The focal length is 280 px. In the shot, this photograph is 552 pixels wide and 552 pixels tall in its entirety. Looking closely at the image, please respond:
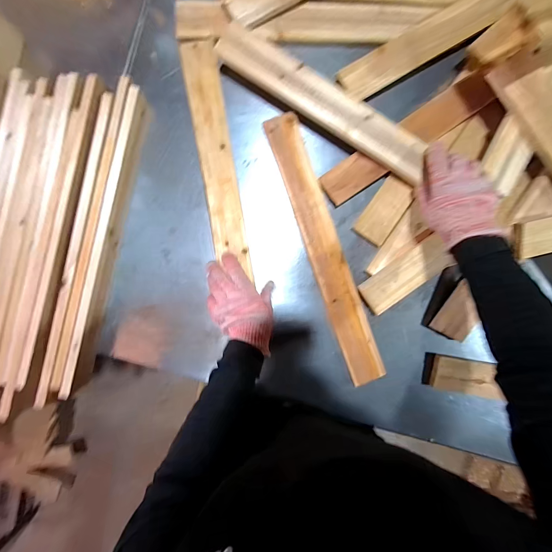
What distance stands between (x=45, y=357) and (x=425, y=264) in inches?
25.06

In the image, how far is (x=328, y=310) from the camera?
49.2 centimetres

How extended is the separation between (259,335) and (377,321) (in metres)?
0.22

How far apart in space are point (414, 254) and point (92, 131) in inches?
22.16

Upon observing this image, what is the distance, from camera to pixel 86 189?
16.86 inches

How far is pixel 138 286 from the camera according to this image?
1.590ft

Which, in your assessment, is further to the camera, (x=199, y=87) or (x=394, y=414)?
(x=394, y=414)

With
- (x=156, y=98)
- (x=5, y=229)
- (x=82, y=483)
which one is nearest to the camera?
(x=5, y=229)

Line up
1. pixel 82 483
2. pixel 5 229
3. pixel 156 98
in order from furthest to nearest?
pixel 82 483, pixel 156 98, pixel 5 229

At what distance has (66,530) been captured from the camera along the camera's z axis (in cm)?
132.9

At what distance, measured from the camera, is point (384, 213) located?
0.49 meters

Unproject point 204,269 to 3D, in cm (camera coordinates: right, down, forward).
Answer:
(-13.1, -1.1, 50.1)

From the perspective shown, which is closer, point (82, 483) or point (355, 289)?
point (355, 289)

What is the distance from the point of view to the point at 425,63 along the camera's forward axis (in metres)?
0.47

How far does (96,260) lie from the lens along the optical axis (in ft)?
1.41

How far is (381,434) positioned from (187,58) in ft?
2.56

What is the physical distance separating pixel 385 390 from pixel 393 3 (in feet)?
2.23

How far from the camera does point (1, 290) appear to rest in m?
0.43

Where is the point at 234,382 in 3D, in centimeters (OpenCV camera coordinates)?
(-5.7, 14.6, 38.0)

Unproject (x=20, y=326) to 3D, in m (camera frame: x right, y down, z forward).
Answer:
(-0.401, 0.080, 0.430)

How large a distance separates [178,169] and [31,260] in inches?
10.86

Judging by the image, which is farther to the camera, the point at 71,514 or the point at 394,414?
the point at 71,514

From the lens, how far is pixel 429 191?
42.8 centimetres
